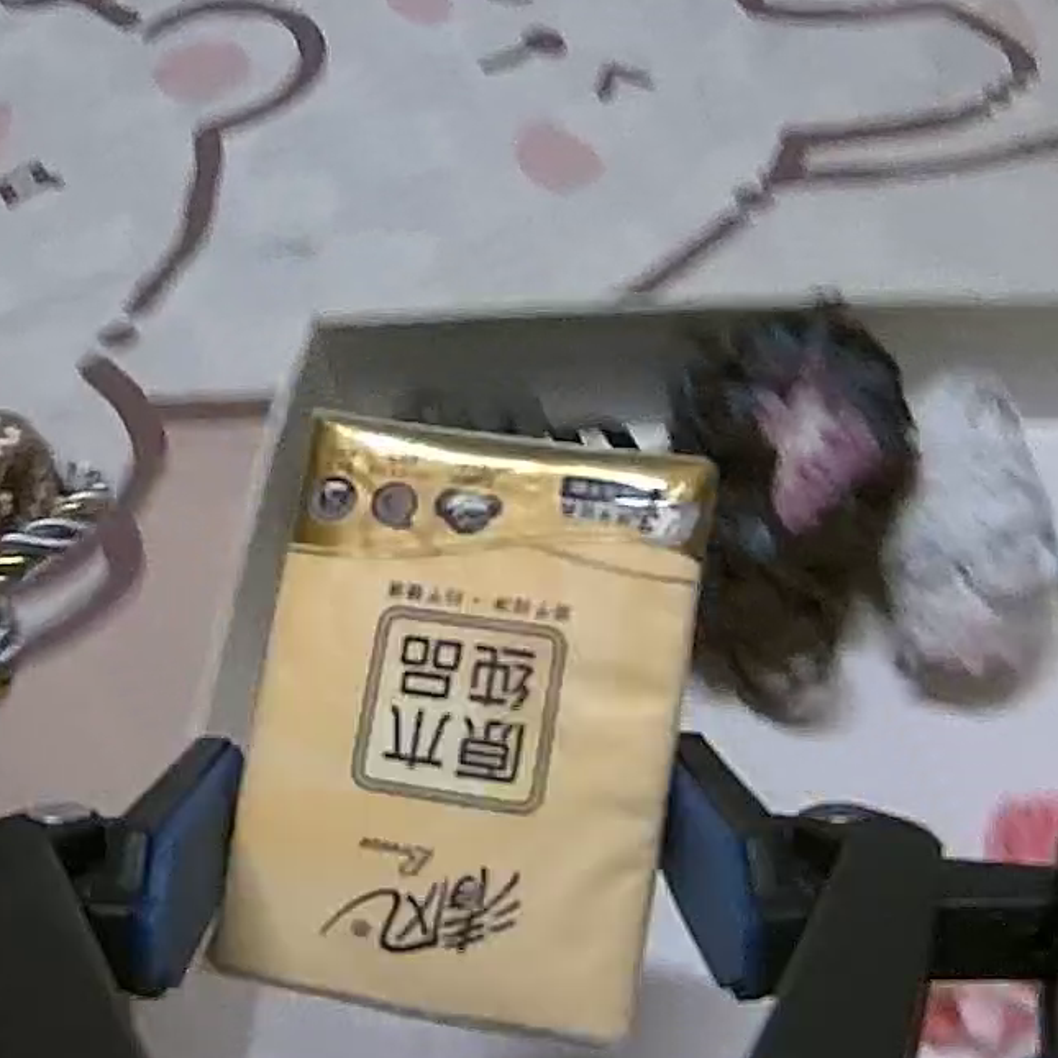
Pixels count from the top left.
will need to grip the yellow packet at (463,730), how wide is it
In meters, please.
I'd put it at 0.044 m.
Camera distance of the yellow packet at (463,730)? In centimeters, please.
Looks like 12.5 cm.
